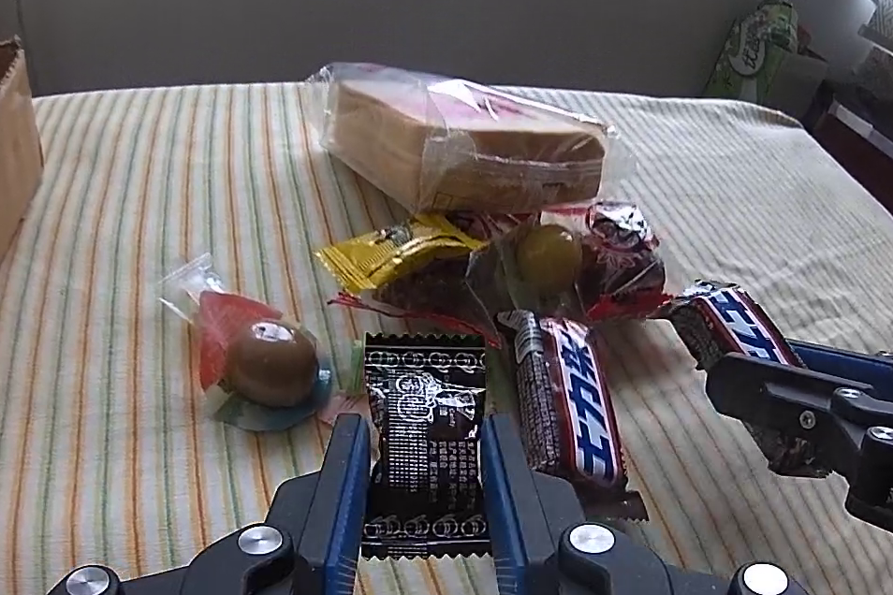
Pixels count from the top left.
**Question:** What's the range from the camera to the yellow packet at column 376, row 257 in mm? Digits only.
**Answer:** 174

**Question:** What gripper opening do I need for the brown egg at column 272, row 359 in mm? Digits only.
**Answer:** 27

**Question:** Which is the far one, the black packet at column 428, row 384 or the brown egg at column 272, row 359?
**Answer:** brown egg

